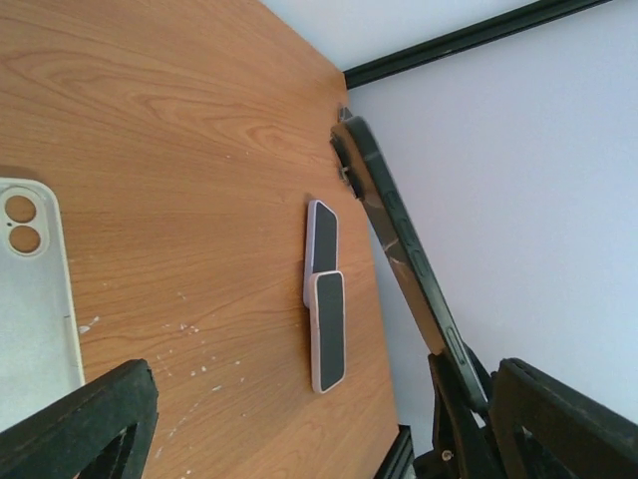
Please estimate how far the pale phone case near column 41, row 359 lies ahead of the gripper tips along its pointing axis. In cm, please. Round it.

10 centimeters

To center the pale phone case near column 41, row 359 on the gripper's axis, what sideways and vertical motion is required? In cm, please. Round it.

16 centimeters to the left, 8 centimeters down

